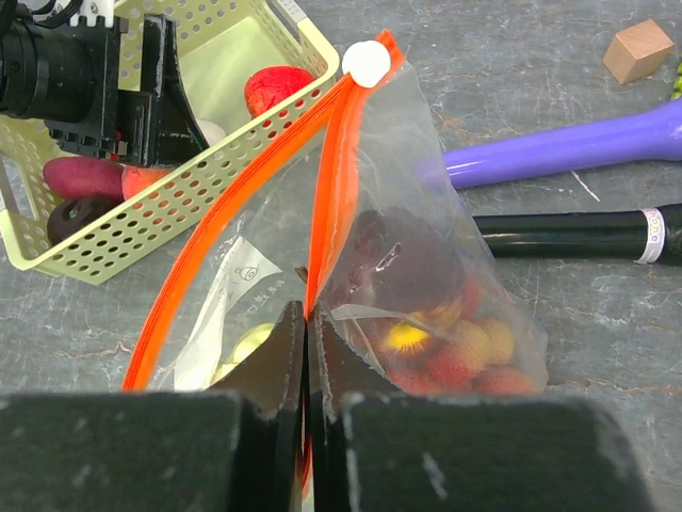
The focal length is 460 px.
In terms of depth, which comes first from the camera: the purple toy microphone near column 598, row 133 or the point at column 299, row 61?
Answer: The purple toy microphone near column 598, row 133
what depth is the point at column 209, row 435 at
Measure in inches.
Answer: Around 1.2 inches
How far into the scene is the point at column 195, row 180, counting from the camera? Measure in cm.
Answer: Around 35.5 centimeters
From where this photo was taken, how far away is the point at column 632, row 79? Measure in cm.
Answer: Around 39.4 centimeters
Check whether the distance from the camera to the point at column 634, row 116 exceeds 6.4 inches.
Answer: Yes
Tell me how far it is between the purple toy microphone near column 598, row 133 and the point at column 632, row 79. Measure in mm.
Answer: Around 89 millimeters
